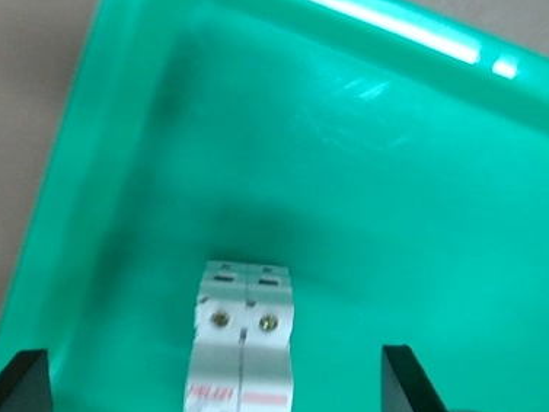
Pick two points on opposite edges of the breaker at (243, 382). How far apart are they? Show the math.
True size ≈ 3.5 cm
Edges: (187, 378), (292, 387)
Size in the image = √((292 - 187)² + (387 - 378)²) = 105 px
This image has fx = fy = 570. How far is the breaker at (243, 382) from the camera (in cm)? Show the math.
Distance = focal length · true size / size in the image = 570 · 3.5 / 105 = 19.0 cm
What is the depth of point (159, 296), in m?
0.247
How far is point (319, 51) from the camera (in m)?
0.225
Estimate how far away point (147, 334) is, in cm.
25.0
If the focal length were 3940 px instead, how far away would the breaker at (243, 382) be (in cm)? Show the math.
Distance = focal length · true size / size in the image = 3940 · 3.5 / 105 = 131.3 cm
